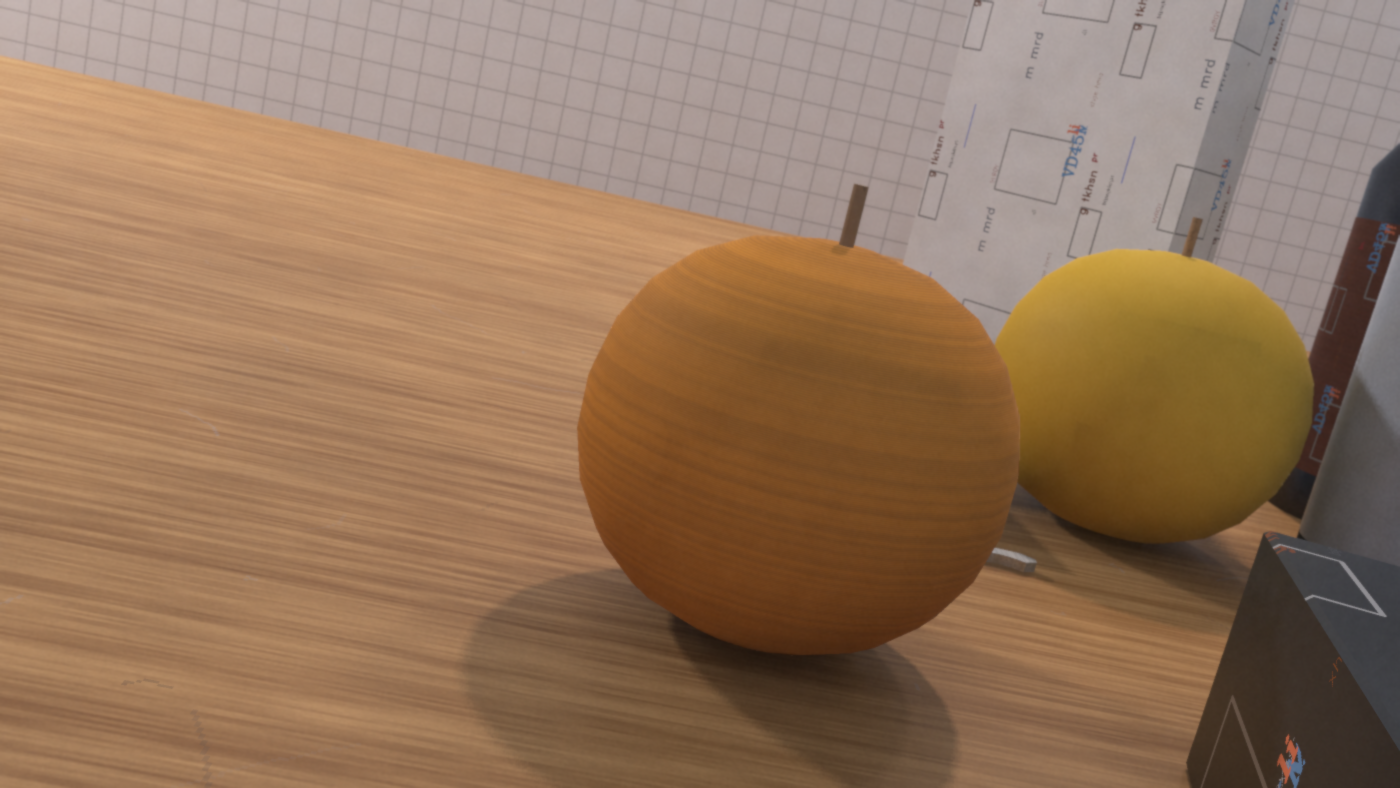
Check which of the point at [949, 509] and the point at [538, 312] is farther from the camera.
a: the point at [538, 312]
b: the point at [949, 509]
a

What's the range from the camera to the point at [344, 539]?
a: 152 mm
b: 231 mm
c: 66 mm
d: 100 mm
b

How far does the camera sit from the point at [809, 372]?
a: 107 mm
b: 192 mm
b

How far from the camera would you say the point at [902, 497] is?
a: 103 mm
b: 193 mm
b

